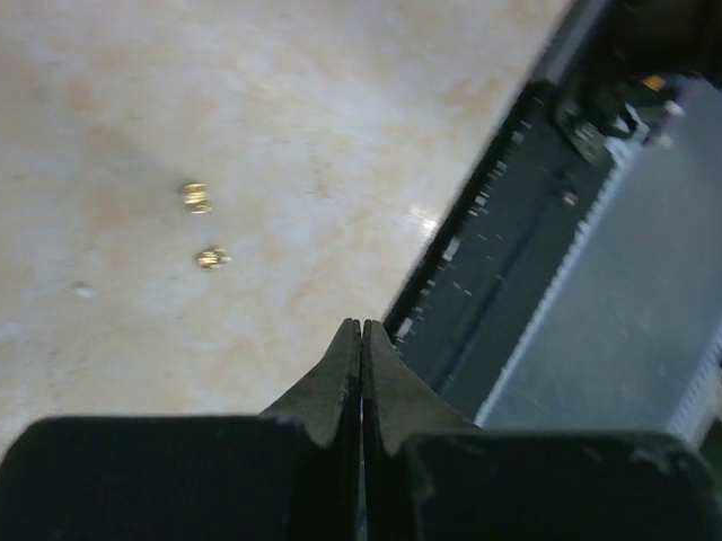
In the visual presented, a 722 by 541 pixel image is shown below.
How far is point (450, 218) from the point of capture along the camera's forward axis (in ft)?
1.09

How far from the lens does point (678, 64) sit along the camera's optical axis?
34.0cm

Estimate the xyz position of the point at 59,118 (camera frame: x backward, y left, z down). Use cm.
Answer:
(-20.3, 12.6, -6.4)

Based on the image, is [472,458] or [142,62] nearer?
[472,458]

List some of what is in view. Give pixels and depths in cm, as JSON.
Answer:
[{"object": "black rail", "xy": [508, 258], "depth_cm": 36.8}]

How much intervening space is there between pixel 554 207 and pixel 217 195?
0.26 metres

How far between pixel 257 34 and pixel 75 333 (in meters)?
0.17

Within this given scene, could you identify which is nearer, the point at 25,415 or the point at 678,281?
the point at 25,415

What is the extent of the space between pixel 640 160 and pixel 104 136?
427mm

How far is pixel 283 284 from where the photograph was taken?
278mm

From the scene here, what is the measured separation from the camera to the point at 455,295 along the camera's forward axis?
34.9cm

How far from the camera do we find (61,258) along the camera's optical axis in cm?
21.6

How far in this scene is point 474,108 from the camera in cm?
32.1

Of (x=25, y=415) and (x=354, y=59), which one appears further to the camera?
(x=354, y=59)

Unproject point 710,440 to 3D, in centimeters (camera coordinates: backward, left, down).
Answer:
(-68.9, -50.1, 24.3)

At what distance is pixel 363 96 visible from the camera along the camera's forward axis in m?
0.28

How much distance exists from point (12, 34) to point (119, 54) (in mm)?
37

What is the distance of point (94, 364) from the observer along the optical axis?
23.4 centimetres
